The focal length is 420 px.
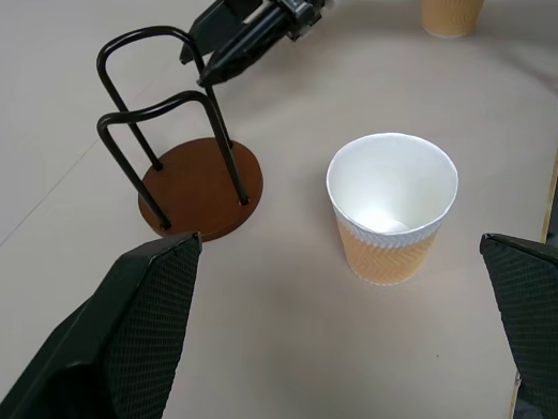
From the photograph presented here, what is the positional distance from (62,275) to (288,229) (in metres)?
0.18

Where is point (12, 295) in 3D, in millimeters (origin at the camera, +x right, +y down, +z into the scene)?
(-212, 68, 339)

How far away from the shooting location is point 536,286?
0.259 feet

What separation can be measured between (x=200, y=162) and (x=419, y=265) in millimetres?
205

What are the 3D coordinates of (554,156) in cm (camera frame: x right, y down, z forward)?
(21.7, -4.2, 32.2)

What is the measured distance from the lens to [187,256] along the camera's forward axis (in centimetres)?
9.7

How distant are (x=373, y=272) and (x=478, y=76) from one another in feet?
0.77

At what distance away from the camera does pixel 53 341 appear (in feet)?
0.21

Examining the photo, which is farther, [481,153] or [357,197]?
[481,153]

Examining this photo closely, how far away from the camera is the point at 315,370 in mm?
264

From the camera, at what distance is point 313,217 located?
1.080 ft

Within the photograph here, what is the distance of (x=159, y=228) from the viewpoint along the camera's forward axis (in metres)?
0.34

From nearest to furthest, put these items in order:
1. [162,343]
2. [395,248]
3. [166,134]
[162,343], [395,248], [166,134]

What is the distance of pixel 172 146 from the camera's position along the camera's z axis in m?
0.40

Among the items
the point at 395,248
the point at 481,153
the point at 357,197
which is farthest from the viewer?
the point at 481,153

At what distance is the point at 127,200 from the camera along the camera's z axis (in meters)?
0.37

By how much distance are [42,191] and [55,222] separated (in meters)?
0.04

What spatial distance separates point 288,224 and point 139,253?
25.1 centimetres

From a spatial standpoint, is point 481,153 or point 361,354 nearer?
point 361,354

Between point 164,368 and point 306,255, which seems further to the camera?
point 306,255

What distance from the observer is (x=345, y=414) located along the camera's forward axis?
0.812 ft

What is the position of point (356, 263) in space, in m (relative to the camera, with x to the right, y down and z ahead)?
(0.050, 0.035, 0.272)

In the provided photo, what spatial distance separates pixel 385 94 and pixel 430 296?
0.656 feet
